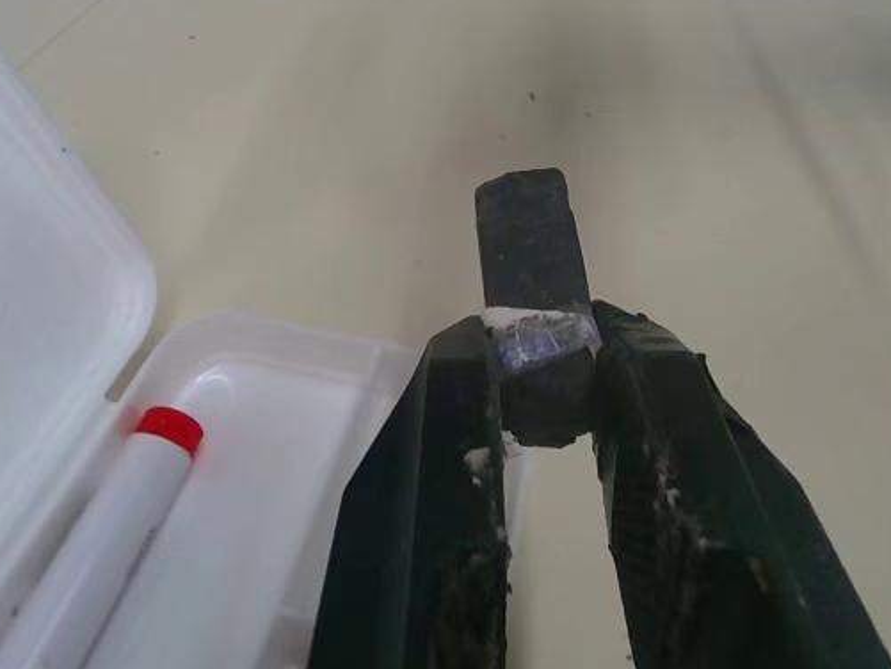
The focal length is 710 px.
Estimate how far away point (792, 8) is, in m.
0.361
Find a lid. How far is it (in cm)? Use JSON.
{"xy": [34, 282], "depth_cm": 14.1}
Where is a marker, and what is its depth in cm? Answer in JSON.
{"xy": [47, 643], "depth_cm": 12.2}
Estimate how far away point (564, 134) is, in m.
0.262
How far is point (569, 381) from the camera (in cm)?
8.8
